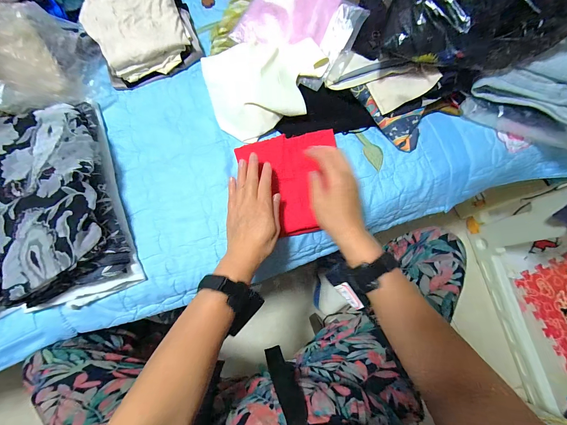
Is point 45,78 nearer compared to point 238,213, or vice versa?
point 238,213

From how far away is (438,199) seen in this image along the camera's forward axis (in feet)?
1.752

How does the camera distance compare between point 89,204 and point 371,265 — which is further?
point 89,204

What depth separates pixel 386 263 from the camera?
332mm

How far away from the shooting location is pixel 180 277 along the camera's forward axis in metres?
0.466

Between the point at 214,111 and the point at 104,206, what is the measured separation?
0.263 meters

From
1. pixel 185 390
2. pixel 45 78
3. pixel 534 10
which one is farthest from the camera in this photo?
pixel 45 78

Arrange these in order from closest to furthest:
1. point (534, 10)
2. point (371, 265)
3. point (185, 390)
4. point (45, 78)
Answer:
point (185, 390) < point (371, 265) < point (534, 10) < point (45, 78)

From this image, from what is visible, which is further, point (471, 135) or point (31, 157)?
point (471, 135)

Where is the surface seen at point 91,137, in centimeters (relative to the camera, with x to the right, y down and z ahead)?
(-33.7, -13.2, 45.8)

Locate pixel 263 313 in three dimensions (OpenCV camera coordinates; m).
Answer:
(-0.066, 0.342, 0.885)

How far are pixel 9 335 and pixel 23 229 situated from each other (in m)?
0.218

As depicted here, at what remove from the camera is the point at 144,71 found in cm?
53.3

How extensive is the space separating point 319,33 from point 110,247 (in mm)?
522

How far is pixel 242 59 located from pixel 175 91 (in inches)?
6.35

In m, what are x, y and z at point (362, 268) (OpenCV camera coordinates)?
(0.104, 0.073, 0.343)

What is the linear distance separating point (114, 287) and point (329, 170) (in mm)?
399

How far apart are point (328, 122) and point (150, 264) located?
428mm

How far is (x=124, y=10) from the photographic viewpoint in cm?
51.5

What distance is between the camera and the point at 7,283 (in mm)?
377

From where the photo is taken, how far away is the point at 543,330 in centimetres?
92.4

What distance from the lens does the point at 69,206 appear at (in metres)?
0.383

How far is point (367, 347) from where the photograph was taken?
0.432m
